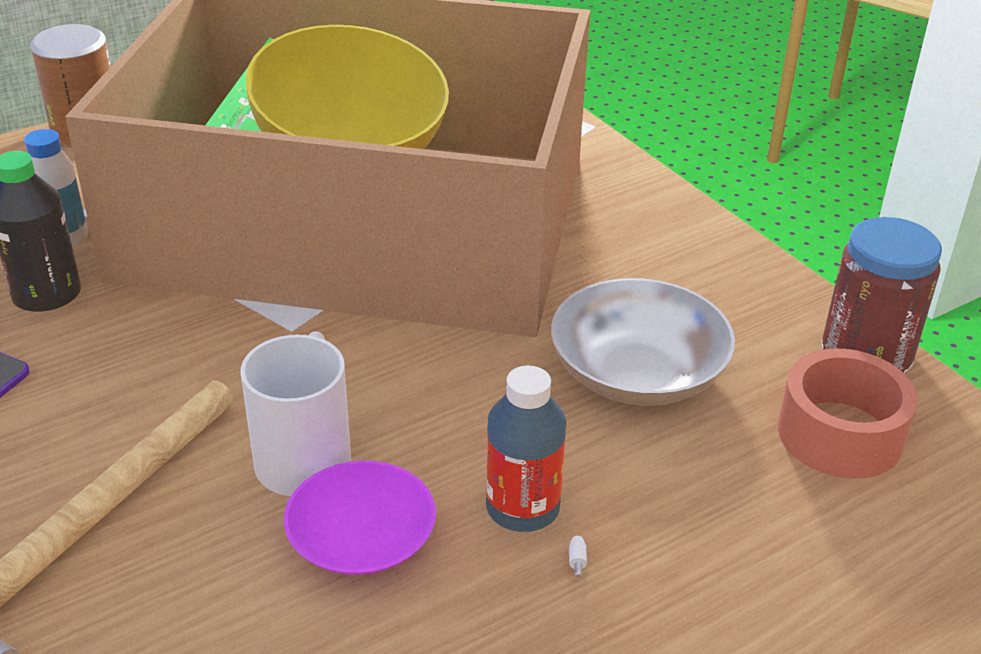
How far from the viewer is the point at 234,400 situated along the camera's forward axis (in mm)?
1015

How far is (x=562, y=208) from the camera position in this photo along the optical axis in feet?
3.884

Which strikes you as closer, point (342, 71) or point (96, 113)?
point (96, 113)

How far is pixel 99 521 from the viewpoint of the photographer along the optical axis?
0.910m

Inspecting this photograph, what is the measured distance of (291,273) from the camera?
1.090 meters

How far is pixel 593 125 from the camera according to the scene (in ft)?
4.513

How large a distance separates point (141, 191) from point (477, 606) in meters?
0.470

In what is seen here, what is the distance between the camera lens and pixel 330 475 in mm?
923

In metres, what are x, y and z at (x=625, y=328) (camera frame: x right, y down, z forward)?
(0.117, 0.002, 1.084)

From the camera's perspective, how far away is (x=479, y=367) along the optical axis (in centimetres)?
105.2

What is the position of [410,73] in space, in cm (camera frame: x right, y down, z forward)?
(-7.4, -23.4, 115.5)

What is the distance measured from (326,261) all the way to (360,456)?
195 mm

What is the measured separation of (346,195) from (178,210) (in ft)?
0.508

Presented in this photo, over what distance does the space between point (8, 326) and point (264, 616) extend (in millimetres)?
408

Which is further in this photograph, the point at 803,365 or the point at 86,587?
the point at 803,365

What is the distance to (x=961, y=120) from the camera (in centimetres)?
222.9

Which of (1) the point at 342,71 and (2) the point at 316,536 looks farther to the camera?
(1) the point at 342,71
